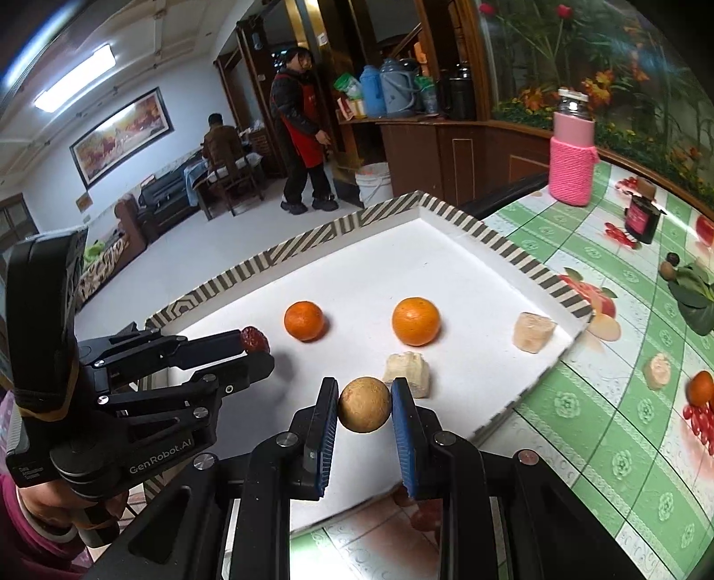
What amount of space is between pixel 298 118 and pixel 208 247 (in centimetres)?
154.3

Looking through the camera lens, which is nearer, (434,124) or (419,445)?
(419,445)

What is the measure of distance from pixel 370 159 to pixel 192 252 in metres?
1.927

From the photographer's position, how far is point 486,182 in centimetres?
122.3

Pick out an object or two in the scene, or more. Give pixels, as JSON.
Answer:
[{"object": "red apron", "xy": [310, 154]}, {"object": "worktop", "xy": [593, 397]}]

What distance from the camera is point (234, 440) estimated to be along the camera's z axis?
0.166m

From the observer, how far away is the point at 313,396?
0.183 meters

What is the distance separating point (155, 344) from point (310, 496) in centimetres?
14.2

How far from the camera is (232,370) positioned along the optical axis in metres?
0.140

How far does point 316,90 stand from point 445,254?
84.15 inches

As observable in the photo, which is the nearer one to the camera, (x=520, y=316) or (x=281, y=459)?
(x=281, y=459)

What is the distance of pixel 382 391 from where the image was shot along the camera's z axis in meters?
0.113

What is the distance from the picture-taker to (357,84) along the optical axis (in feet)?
4.146

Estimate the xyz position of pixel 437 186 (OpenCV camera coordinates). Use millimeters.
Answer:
(419, -705, 1321)

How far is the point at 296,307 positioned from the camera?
0.205 meters

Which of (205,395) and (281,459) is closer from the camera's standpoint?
(281,459)

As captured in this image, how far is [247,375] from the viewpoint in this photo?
5.80 inches

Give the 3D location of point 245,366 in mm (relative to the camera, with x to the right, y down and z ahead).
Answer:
(-65, 28, 148)
